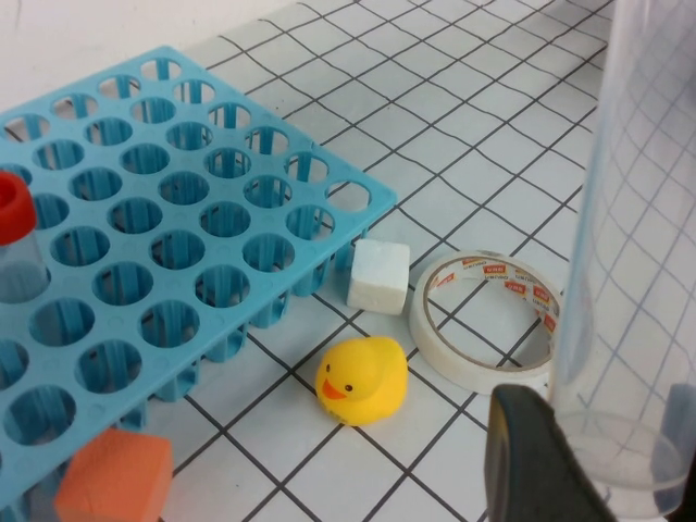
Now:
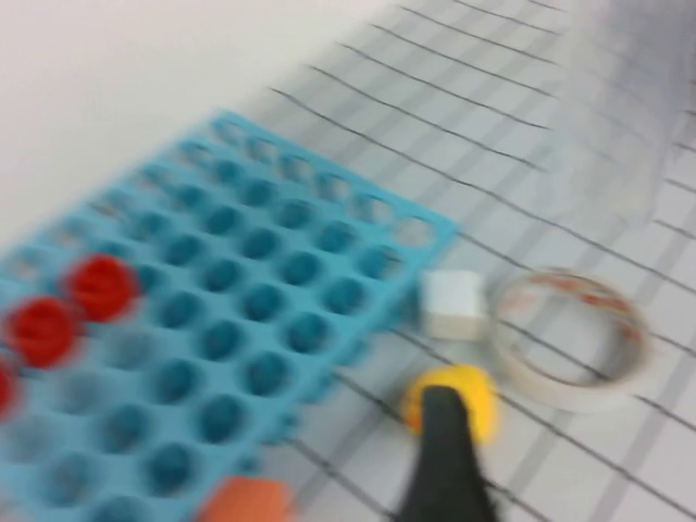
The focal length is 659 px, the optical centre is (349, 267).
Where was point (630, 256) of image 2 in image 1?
[561, 249]
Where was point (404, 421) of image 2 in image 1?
[313, 390]
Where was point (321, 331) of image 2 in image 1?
[240, 287]
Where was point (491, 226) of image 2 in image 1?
[428, 204]
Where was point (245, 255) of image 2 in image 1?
[165, 198]
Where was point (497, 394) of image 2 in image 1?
[412, 371]
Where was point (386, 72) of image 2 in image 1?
[343, 36]
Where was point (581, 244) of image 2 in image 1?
[515, 232]
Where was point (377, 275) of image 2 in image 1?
[307, 237]
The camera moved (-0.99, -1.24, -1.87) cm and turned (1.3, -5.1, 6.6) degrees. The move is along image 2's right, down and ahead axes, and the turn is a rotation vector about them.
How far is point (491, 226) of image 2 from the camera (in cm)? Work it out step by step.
Match in image 1: (428, 204)
Lens distortion: small
With the camera's turn undone = (428, 204) rotated by (-1.3, 5.1, -6.6) degrees = (481, 206)
Shift in y = 206 - 226 = -20 px
Pixels from centre = 206 - 267 = -61 px
Depth = (focal length * move down - pixels from centre * move ahead) / shift = (659 * (-1.24) - (-61) * (-1.87)) / (-20) = (-817.16 - 114.07) / (-20) = -931.23 / (-20) = 46.6 cm
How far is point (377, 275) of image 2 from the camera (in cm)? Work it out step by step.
Match in image 1: (307, 237)
Lens distortion: small
With the camera's turn undone = (307, 237) rotated by (-1.3, 5.1, -6.6) degrees = (363, 254)
Shift in y = 254 - 275 = -21 px
Pixels from centre = 254 - 267 = -13 px
Depth = (focal length * move down - pixels from centre * move ahead) / shift = (659 * (-1.24) - (-13) * (-1.87)) / (-21) = (-817.16 - 24.31) / (-21) = -841.47 / (-21) = 40.1 cm
